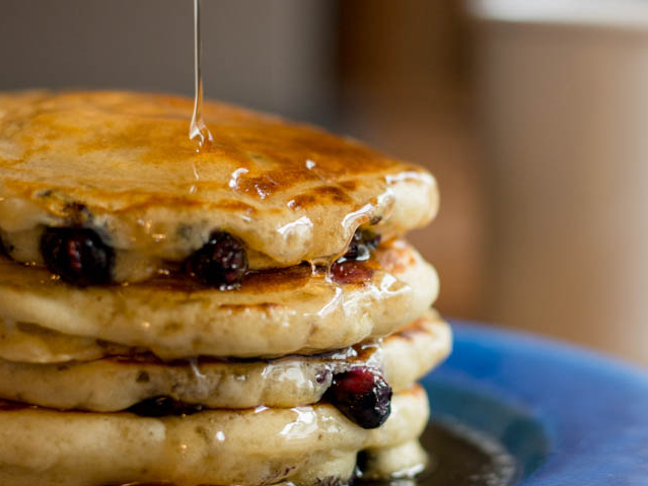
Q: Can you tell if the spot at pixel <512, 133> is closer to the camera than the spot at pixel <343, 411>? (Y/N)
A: N
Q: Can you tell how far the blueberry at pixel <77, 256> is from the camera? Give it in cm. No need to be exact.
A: about 25 centimetres
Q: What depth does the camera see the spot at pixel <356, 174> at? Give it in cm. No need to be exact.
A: about 28 centimetres
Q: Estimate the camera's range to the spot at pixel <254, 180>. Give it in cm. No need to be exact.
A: about 27 centimetres
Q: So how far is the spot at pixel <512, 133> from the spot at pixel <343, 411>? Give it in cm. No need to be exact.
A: about 19 centimetres
